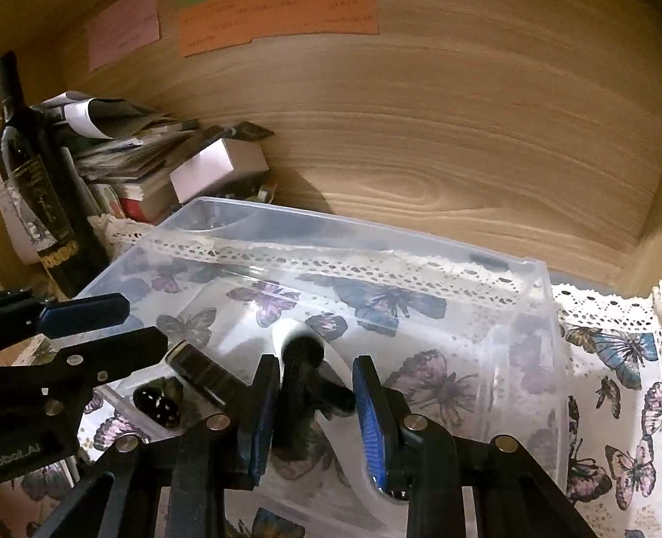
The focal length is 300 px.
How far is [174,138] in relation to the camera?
246 millimetres

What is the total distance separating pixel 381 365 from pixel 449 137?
0.666 ft

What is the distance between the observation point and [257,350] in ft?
0.65

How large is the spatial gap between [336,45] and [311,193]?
0.16 m

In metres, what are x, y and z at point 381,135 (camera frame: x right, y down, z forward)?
(0.047, -0.124, 0.260)

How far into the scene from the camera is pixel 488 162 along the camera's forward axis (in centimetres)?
24.2

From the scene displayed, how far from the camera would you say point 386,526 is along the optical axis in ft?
0.35

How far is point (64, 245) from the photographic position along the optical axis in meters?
0.21

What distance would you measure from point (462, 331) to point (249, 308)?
16.2cm

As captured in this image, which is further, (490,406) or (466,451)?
(490,406)

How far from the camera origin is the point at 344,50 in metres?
0.22

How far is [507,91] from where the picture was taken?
0.20 m

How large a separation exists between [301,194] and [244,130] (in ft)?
0.31

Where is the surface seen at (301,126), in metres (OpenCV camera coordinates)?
(-0.027, -0.140, 0.274)

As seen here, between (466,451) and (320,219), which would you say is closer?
(466,451)

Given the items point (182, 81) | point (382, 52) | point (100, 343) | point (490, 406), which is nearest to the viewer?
point (100, 343)

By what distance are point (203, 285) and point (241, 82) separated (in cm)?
20.4

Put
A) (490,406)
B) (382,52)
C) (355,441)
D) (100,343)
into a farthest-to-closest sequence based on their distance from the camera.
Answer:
(382,52)
(490,406)
(355,441)
(100,343)

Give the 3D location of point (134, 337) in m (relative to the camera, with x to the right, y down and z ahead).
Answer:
(-0.083, 0.028, 0.108)

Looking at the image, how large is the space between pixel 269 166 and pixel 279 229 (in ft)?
0.39

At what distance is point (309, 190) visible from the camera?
0.32m

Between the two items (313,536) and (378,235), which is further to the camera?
(378,235)

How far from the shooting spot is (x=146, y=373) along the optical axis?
6.94 inches
